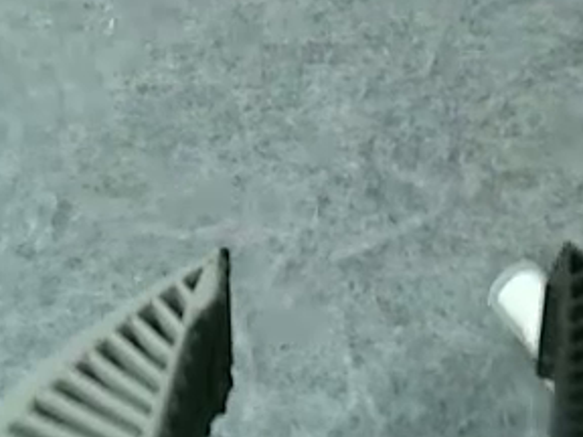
Seen from the camera, the spot at column 531, row 429 lies at a depth of 9.6 in.
The spot at column 15, row 320 sits 10.9 in from the camera.
A string stretched from the spot at column 15, row 320 to the spot at column 448, row 102 would measure 6.1 in.
From the spot at column 515, row 33 to the spot at column 577, row 150 it is 2.2 in.
Between the spot at column 448, row 102 and the spot at column 407, row 318, the nearer to the camera turns out to be the spot at column 407, row 318.
The spot at column 407, row 318 and the spot at column 438, row 225 are 1.3 in apart.
The spot at column 438, row 225 sits 11.1 in from the camera.
The depth at the spot at column 515, row 33 is 12.7 in.
